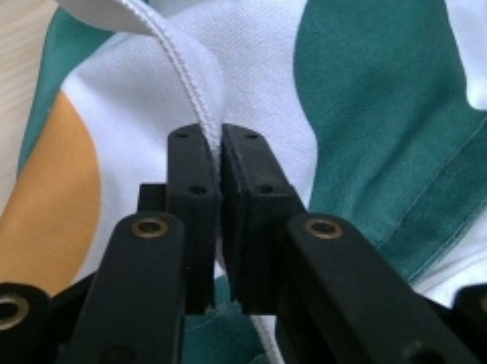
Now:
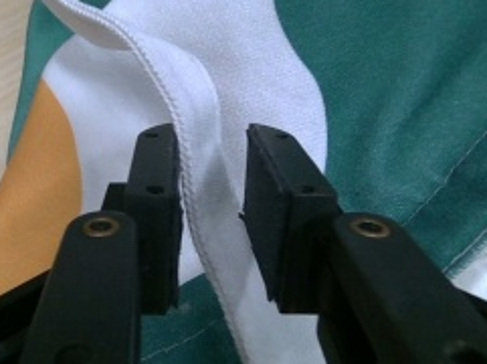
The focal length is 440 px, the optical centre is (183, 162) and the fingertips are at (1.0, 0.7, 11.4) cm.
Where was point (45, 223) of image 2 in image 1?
[60, 228]
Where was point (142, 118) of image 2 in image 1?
[154, 136]
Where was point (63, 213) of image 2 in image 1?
[80, 220]
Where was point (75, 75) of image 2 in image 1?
[93, 91]
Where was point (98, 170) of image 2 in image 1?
[116, 182]
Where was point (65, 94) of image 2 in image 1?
[83, 105]
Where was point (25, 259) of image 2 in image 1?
[38, 262]
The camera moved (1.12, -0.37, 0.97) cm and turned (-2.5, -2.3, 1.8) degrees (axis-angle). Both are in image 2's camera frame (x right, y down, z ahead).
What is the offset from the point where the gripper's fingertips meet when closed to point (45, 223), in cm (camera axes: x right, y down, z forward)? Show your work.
Same point in image 1: (60, 228)
Lens distortion: small
Without the rotation = (60, 228) rotated by (2.5, 2.3, -1.8) degrees = (81, 211)
Parallax in x = 81 − 45 = 36 px
Pixels from centre = 81 − 183 = -102 px
Depth = (focal length × move right − pixels from centre × move ahead) / parallax = (440 × 1.12 − (-102) × 0.97) / 36 = (492.8 − (-98.94)) / 36 = 591.74 / 36 = 16.4 cm
Right of the camera = (x − centre x) × depth / focal length = (45 − 183) × 16.4 / 440 = -5.1 cm
Down from the camera = (y − centre y) × depth / focal length = (223 − 162) × 16.4 / 440 = 2.3 cm
Offset = (right, down, depth) − fingertips = (-5.1, 2.3, 16.4) − (1.0, 0.7, 11.4) = (-6.1, 1.6, 5.0) cm
Between the fingers? no
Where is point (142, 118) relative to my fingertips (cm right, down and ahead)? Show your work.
Same point in image 1: (154, 136)
Lens distortion: small
Without the rotation = (154, 136) rotated by (2.5, 2.3, -1.8) degrees = (171, 117)
Parallax in x = 171 − 142 = 29 px
Pixels from centre = 171 − 183 = -12 px
Depth = (focal length × move right − pixels from centre × move ahead) / parallax = (440 × 1.12 − (-12) × 0.97) / 29 = (492.8 − (-11.64)) / 29 = 504.44 / 29 = 17.4 cm
Right of the camera = (x − centre x) × depth / focal length = (142 − 183) × 17.4 / 440 = -1.6 cm
Down from the camera = (y − centre y) × depth / focal length = (118 − 162) × 17.4 / 440 = -1.7 cm
Offset = (right, down, depth) − fingertips = (-1.6, -1.7, 17.4) − (1.0, 0.7, 11.4) = (-2.6, -2.4, 6.0) cm
Between the fingers? no
